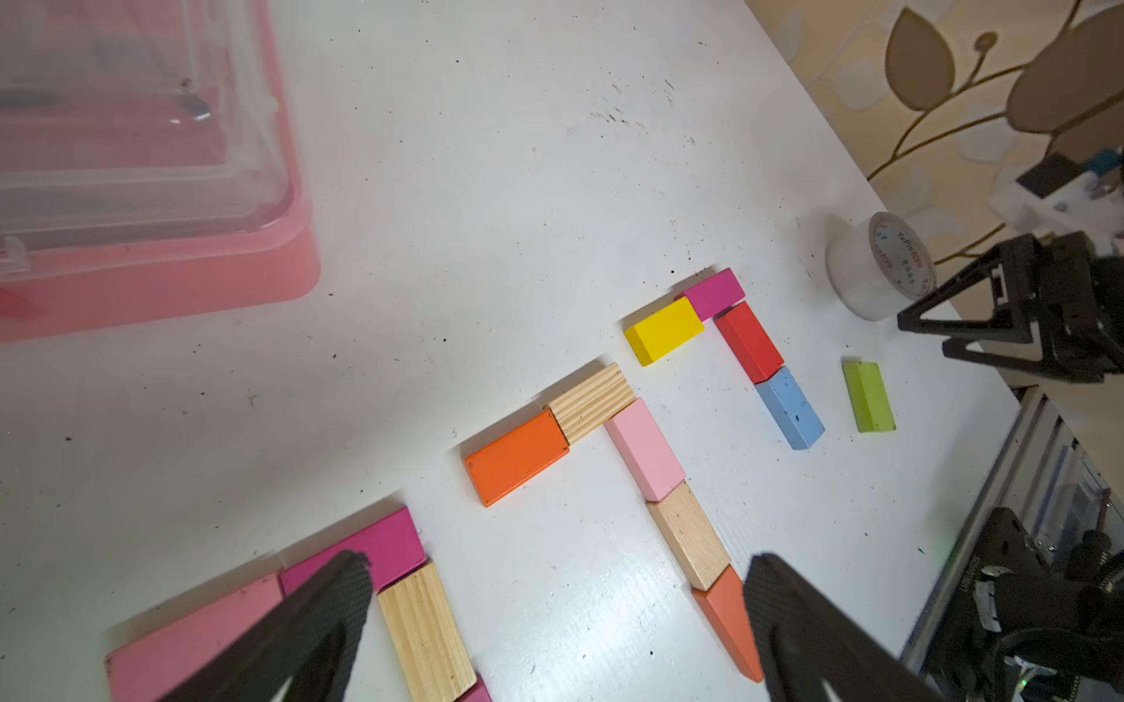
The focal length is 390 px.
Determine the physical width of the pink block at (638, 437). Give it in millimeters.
Probably around 31 mm.
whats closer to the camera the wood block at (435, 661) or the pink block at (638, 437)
Going with the wood block.
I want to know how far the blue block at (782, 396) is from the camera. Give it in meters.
0.324 m or so.
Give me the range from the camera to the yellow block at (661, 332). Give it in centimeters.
Close to 29.7 cm.
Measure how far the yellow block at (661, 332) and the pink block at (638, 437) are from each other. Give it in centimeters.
Close to 7.9 cm.
